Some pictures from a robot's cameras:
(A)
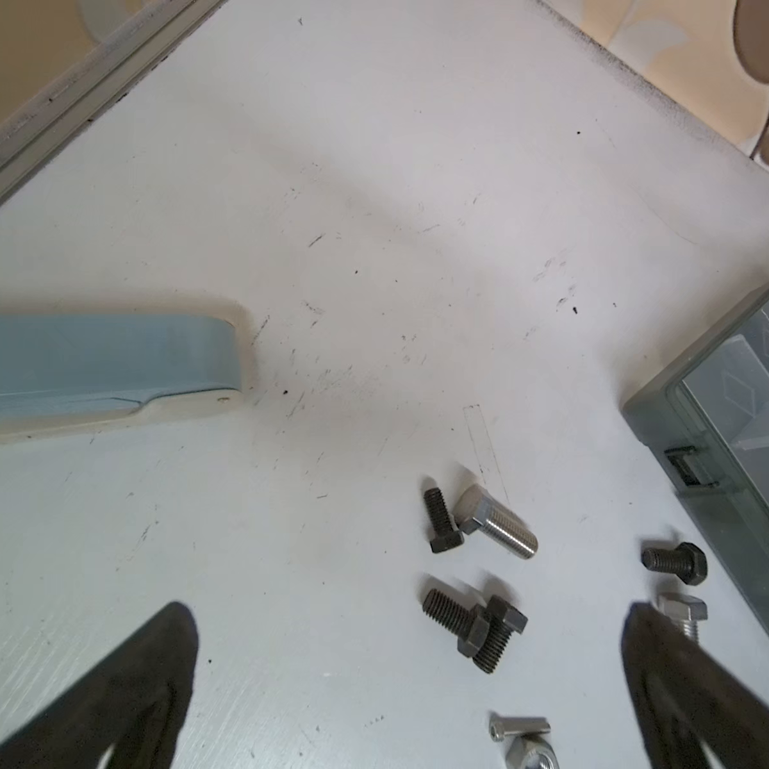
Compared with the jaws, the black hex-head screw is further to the right in the image.
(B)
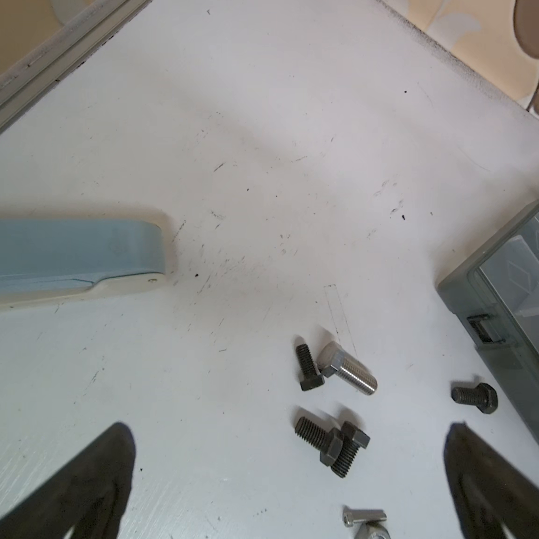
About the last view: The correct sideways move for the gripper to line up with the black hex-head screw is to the right.
